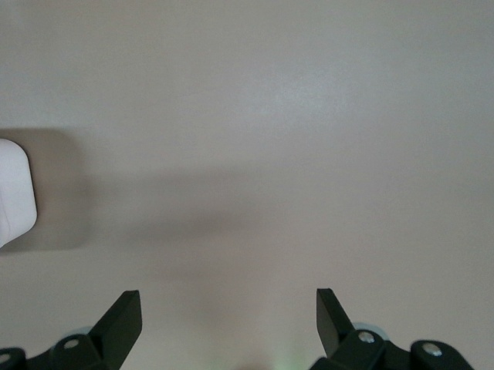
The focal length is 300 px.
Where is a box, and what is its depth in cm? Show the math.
Position in the image: (14, 193)
Edges: (18, 144), (18, 237)
Size in the image = 237 - 144 = 93 px
Real size ≈ 17.7 cm
Depth = focal length · real size / size in the image = 300 · 17.7 / 93 = 57.1 cm
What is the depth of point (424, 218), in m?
0.613
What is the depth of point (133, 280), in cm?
65.0
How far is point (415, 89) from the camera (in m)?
0.563
